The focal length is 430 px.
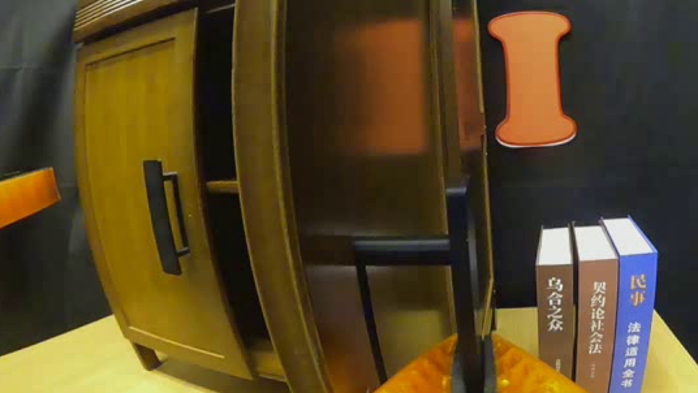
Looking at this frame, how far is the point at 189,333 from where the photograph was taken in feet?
1.792

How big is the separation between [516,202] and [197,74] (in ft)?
2.164

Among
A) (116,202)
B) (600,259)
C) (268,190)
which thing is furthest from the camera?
(116,202)

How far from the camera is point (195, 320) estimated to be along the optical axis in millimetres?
530

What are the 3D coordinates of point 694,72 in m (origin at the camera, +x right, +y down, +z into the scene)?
(0.689, -0.276, 0.590)

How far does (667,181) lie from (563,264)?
0.538 meters

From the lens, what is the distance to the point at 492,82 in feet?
2.539

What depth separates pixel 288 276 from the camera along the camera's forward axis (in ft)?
0.413

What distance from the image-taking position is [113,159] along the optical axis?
0.528 metres

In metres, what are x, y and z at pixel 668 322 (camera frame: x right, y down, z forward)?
(0.693, 0.365, 0.707)

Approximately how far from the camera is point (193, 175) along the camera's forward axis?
466 mm

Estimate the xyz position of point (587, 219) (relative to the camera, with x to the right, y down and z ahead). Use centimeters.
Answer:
(48.4, 6.6, 75.3)

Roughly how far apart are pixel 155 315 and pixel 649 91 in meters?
1.004

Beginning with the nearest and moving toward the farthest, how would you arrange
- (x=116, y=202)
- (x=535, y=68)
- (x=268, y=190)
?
(x=268, y=190) < (x=116, y=202) < (x=535, y=68)

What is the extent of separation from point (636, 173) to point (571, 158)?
5.76 inches

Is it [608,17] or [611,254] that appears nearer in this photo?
[611,254]

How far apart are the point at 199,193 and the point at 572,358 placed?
1.532 feet

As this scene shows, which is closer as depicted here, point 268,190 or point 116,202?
point 268,190

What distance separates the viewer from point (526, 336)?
0.680 m

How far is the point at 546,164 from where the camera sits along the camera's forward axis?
2.513 feet

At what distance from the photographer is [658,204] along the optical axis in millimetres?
682

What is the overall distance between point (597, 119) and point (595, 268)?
510 mm
